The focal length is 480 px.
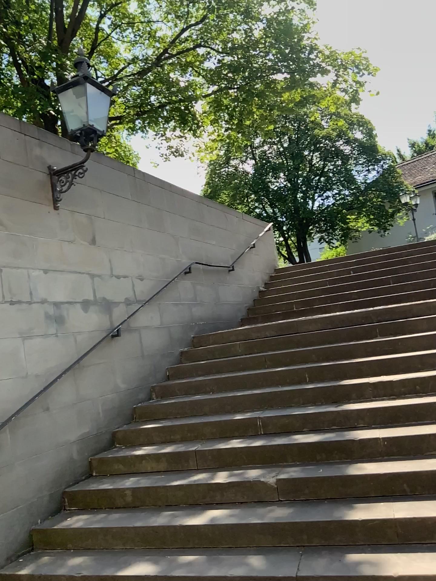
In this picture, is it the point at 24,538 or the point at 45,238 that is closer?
the point at 24,538

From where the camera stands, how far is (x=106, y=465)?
12.7ft

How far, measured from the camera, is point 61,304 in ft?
13.7

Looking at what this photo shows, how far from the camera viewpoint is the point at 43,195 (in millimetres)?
4285

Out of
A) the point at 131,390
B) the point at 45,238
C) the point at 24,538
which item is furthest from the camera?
the point at 131,390

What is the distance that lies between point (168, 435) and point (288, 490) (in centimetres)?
125

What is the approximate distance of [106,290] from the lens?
15.7 feet

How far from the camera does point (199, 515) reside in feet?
10.5

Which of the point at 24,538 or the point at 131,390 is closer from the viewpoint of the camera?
the point at 24,538

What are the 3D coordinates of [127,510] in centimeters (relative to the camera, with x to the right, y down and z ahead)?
(-65, 158, 345)

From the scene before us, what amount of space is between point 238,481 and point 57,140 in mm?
3354

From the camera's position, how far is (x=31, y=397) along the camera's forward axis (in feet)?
12.0

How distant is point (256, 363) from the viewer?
4.99m

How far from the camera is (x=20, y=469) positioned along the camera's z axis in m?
3.44

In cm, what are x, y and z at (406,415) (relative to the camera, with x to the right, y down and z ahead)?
(141, 95, 365)

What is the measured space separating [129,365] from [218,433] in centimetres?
130

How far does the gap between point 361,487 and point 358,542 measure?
40cm

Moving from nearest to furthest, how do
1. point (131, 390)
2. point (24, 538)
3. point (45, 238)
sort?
point (24, 538) → point (45, 238) → point (131, 390)

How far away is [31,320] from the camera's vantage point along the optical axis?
3834mm

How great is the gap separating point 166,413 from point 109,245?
70.4 inches

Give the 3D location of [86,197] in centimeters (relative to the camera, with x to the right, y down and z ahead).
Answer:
(-134, -93, 491)

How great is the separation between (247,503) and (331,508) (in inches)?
21.8
